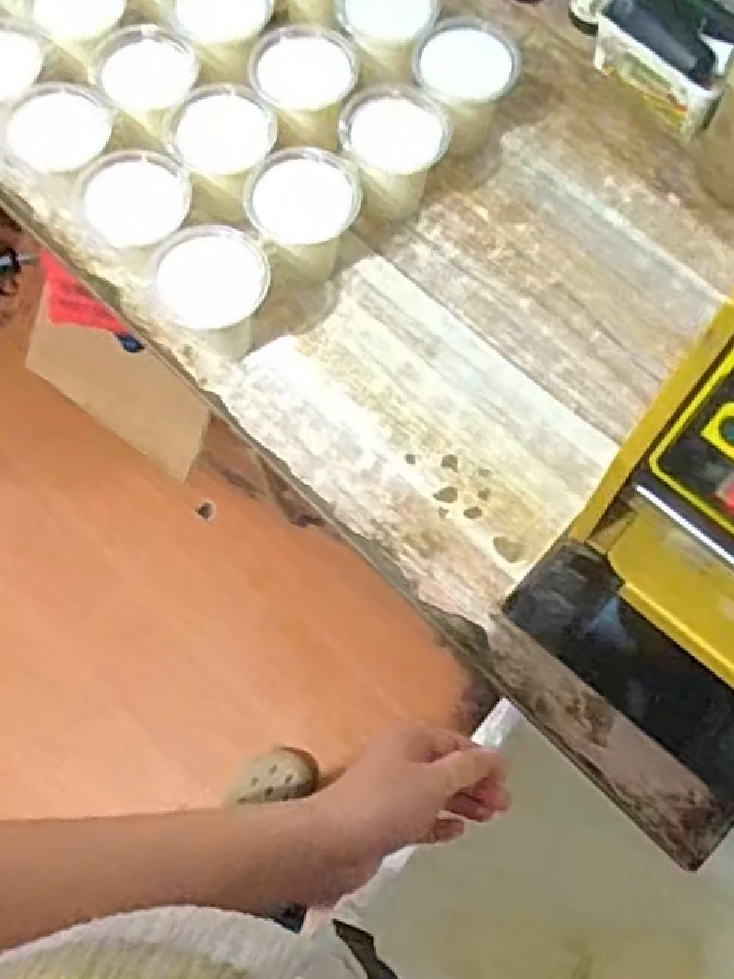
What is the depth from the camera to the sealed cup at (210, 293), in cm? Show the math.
Edges: (227, 226), (228, 359)
Actual size across the line of sight ≈ 10.8 cm
Size in the image = √((228 - 227)² + (359 - 226)²) = 133 px
Focal length ≈ 930 px
Distance from the camera = focal length · actual size / size in the image = 930 · 10.8 / 133 = 75.5 cm
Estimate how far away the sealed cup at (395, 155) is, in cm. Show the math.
Edges: (398, 86), (398, 223)
Actual size across the line of sight ≈ 11.9 cm
Size in the image = 223 - 86 = 137 px
Distance from the camera = focal length · actual size / size in the image = 930 · 11.9 / 137 = 80.8 cm
